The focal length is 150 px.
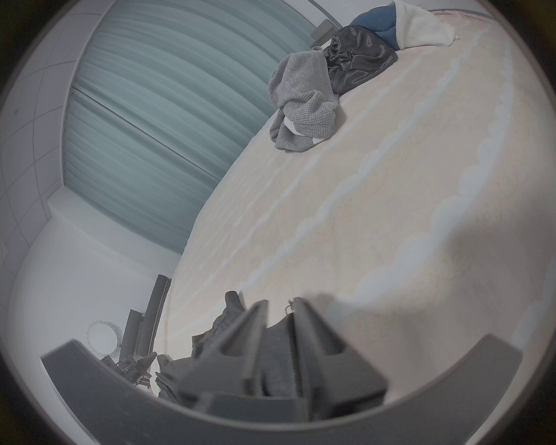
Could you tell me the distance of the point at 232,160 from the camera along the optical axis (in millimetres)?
1361

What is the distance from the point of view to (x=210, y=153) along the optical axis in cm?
130.0

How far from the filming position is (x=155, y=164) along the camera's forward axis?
1.30 metres

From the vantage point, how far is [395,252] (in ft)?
0.24

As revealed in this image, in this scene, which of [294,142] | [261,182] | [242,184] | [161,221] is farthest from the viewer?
[161,221]

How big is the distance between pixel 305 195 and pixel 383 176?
0.08 meters

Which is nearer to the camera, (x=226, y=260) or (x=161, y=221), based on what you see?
(x=226, y=260)

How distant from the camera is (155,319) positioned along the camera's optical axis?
4.567 ft

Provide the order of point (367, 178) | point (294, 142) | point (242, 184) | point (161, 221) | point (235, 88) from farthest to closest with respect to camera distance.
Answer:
point (161, 221)
point (235, 88)
point (242, 184)
point (294, 142)
point (367, 178)

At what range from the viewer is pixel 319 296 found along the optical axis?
0.316 feet

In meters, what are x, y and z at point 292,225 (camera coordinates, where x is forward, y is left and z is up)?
(0.157, -0.016, -0.003)

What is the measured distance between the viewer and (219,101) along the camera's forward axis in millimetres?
1015

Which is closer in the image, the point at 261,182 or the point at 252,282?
the point at 252,282

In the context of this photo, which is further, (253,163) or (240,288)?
(253,163)

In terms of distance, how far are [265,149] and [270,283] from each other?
16.39 inches

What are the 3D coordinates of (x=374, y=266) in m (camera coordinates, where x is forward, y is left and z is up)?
(0.078, -0.058, -0.026)

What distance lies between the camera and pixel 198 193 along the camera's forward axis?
5.137 ft

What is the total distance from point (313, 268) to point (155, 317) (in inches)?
94.17

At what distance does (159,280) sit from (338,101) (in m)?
2.62

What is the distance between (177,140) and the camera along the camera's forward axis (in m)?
1.18

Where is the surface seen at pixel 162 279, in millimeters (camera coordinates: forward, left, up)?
(1798, 1698, -838)

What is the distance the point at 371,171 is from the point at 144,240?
9.369ft

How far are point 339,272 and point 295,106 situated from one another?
0.24 metres
